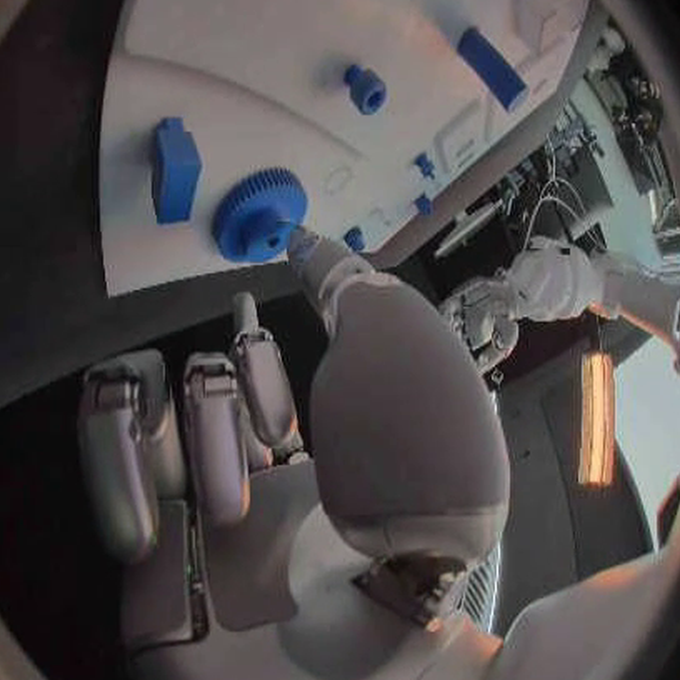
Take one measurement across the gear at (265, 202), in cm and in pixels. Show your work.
Real span ~ 5.5 cm
Opposite edges: (232, 260), (285, 170)
Apparent span = sqrt((285 - 232)**2 + (260 - 170)**2) = 104 px
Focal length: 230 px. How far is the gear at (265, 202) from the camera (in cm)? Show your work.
Depth = focal length * real span / apparent span = 230 * 5.5 / 104 = 12.2 cm
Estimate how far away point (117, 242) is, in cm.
8.7
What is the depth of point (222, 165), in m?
0.10
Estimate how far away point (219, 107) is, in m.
0.07
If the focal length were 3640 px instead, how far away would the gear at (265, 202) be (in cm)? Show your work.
Depth = focal length * real span / apparent span = 3640 * 5.5 / 104 = 192.5 cm
